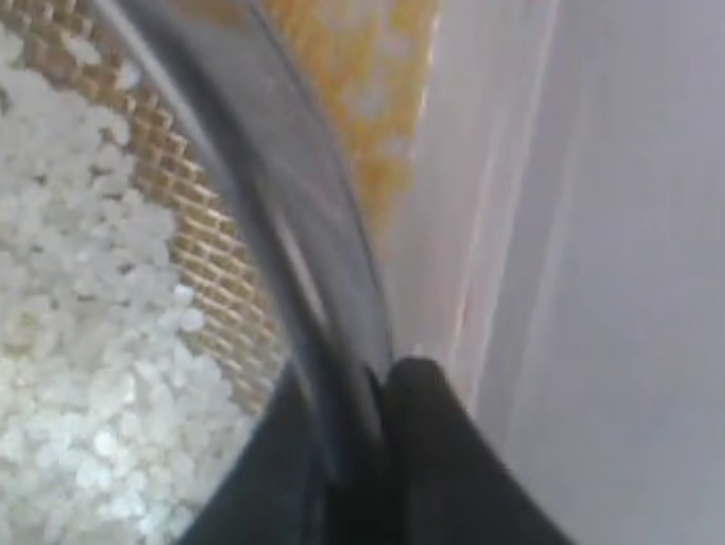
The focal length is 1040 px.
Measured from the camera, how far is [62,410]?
0.500 feet

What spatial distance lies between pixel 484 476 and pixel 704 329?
0.10 meters

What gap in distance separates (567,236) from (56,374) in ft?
0.28

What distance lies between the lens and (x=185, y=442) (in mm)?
152

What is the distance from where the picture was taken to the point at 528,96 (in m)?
0.17

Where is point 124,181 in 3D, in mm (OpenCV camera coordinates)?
(-33, -12, 141)

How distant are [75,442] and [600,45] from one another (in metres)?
0.10

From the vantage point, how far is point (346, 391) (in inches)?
3.64

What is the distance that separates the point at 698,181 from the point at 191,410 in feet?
0.29

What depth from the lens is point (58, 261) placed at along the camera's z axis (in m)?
0.15

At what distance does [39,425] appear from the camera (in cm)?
15.3

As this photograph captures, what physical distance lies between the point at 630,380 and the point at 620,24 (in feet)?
0.20

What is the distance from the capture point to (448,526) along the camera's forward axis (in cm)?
8.4

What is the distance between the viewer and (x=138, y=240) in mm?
144

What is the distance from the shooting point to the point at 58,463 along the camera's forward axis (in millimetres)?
154

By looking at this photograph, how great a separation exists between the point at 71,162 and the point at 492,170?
68 millimetres

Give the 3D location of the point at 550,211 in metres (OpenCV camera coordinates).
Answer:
(0.031, -0.010, 0.173)

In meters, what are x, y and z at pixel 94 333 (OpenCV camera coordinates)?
(-0.038, 0.009, 0.149)
